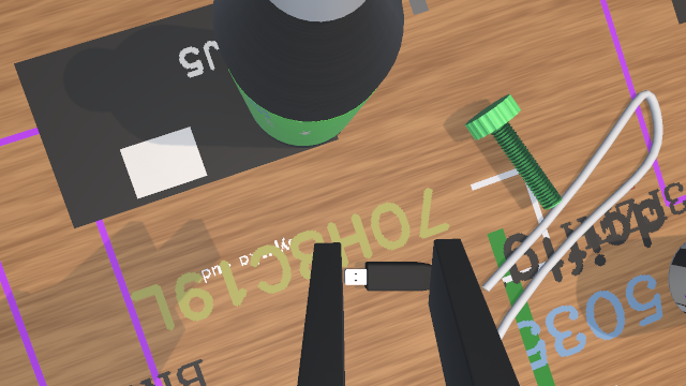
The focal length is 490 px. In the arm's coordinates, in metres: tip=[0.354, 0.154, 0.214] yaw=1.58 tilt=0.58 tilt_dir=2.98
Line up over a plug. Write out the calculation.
Plug: pixel (390, 276)
Going straight down, the gripper lands at: (336, 230)
Error right in the image ≈ 0.028 m
Error up in the image ≈ -0.025 m
Image right, in the arm's axes = (cos(yaw), sin(yaw)) = (cos(1.58), sin(1.58)) = (-0.009, 1.000)
Image up, in the arm's axes = (-sin(yaw), cos(yaw)) = (-1.000, -0.009)
Move = error right × image right + error up × image up = 0.028 × (-0.009, 1.000) + (-0.025) × (-1.000, -0.009) = (0.025, 0.028) m
Target = tip + move = (0.354, 0.154) + (0.025, 0.028) = (0.379, 0.182) m
Length of the move = √(0.025² + 0.028²) = 0.038 m
Lined up to begin with (within 0.02 m)? 0.038 ≥ 0.02, so no
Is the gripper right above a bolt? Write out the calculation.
Bolt: pixel (513, 147)
Going straight down, the gripper lands at: (336, 230)
Error right in the image ≈ 0.097 m
Error up in the image ≈ 0.043 m
Image right, in the arm's axes = (cos(yaw), sin(yaw)) = (cos(1.58), sin(1.58)) = (-0.009, 1.000)
Image up, in the arm's axes = (-sin(yaw), cos(yaw)) = (-1.000, -0.009)
Move = error right × image right + error up × image up = 0.097 × (-0.009, 1.000) + 0.043 × (-1.000, -0.009) = (-0.044, 0.097) m
Target = tip + move = (0.354, 0.154) + (-0.044, 0.097) = (0.310, 0.251) m
Length of the move = √((-0.044)² + 0.097²) = 0.107 m
Lined up (within 0.02 m)? 0.107 ≥ 0.02, so no
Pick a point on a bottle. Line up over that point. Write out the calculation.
Bottle: pixel (308, 60)
Going straight down, the gripper lands at: (336, 230)
Error right in the image ≈ -0.018 m
Error up in the image ≈ 0.057 m
Image right, in the arm's axes = (cos(yaw), sin(yaw)) = (cos(1.58), sin(1.58)) = (-0.009, 1.000)
Image up, in the arm's axes = (-sin(yaw), cos(yaw)) = (-1.000, -0.009)
Move = error right × image right + error up × image up = -0.018 × (-0.009, 1.000) + 0.057 × (-1.000, -0.009) = (-0.057, -0.019) m
Target = tip + move = (0.354, 0.154) + (-0.057, -0.019) = (0.297, 0.135) m
Length of the move = √((-0.057)² + (-0.019)²) = 0.060 m
Lined up to begin with (within 0.02 m)? 0.060 ≥ 0.02, so no
